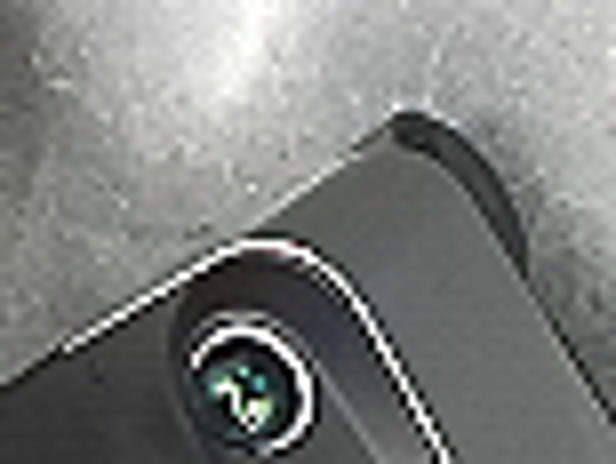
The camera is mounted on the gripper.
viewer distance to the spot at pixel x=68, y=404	357 mm
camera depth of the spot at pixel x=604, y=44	453 mm
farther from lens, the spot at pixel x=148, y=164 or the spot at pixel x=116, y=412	the spot at pixel x=148, y=164
